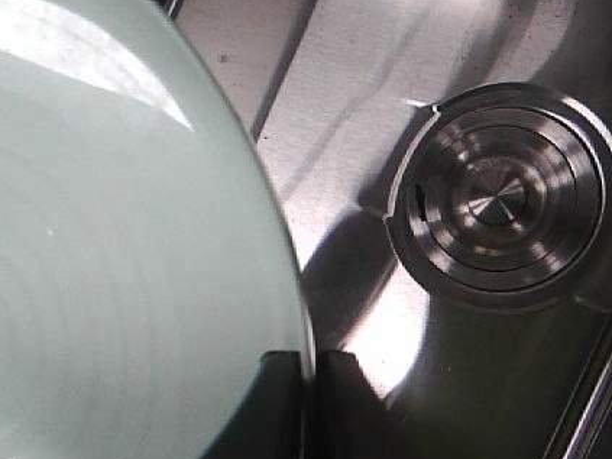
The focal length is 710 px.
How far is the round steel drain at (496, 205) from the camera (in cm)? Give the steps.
Real size ≈ 12.8 cm
Edge pixels: (465, 300), (536, 87)
Apparent size = √((536 − 465)² + (300 − 87)²) = 225 px
Depth = focal length × real size / apparent size = 710 × 12.8 / 225 = 40.4 cm
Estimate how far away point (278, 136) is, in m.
0.459
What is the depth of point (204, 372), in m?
0.143
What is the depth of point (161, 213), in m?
0.145
